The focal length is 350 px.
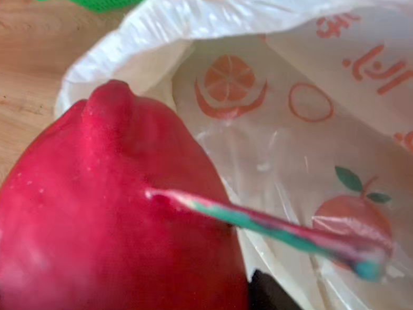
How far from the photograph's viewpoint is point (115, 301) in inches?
2.84

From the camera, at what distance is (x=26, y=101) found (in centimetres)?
45.5

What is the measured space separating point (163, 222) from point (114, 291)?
0.054 ft

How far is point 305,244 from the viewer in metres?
0.087

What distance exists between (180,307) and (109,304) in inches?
0.57

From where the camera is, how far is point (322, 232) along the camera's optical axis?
0.087m

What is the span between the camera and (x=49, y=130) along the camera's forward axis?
91 millimetres

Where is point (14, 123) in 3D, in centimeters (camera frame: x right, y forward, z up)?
(-27.2, 45.5, 3.9)

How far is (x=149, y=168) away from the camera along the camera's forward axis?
0.085 metres

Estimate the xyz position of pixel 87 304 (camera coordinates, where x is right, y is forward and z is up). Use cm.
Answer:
(-2.4, 7.1, -2.7)

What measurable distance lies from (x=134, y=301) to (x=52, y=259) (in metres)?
0.018

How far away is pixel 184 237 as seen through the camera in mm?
82

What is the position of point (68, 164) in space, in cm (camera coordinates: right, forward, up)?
(-3.3, 8.1, -0.2)

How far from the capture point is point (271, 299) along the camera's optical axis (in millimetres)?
95

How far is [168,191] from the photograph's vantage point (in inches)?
3.19
